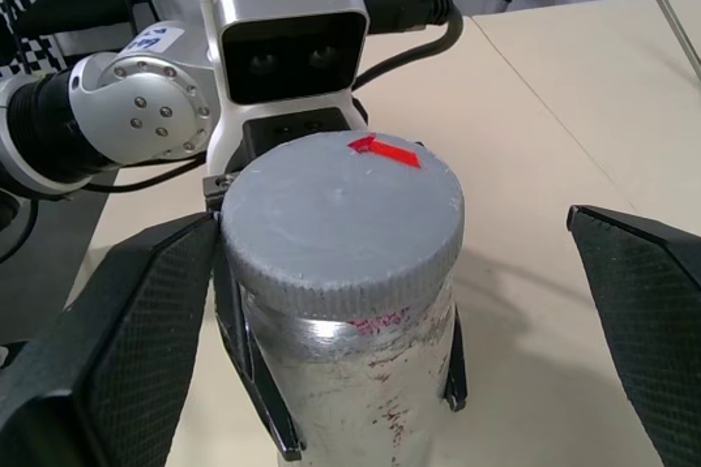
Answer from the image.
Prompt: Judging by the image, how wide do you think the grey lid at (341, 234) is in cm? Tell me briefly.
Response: Just about 4.4 cm.

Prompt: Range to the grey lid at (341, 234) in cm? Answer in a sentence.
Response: The grey lid at (341, 234) sits about 9.1 cm away.

